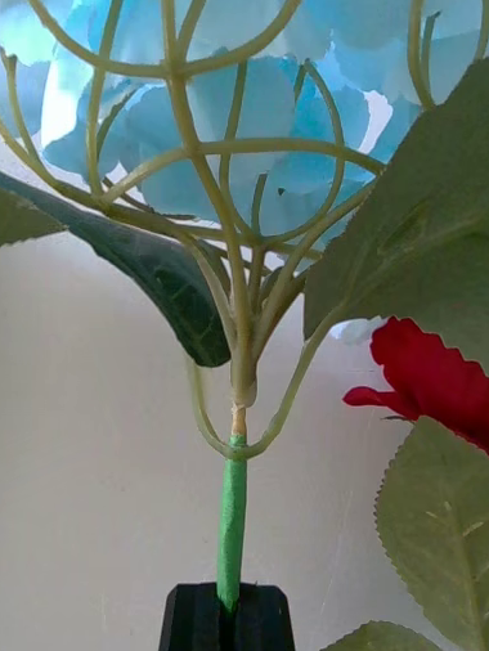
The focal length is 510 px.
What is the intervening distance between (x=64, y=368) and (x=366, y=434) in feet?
0.39

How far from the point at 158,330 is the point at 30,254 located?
60 millimetres

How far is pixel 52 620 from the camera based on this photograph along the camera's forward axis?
183 mm

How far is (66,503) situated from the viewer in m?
0.19

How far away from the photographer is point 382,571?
18.2cm

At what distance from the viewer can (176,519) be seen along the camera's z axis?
0.19 m

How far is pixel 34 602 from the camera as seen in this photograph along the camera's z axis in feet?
0.60

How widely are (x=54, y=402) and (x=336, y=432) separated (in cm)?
10.8

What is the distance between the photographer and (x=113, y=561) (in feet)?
0.61

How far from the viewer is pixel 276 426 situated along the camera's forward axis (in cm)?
18.5

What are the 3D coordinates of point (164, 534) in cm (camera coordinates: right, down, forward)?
(-3.0, 7.9, 18.5)

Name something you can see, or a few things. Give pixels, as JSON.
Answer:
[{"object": "blue flower", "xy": [234, 129]}]

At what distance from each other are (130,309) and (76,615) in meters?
0.12

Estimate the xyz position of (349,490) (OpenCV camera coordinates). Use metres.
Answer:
(0.039, 0.062, 0.186)

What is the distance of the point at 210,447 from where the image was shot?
0.19 m
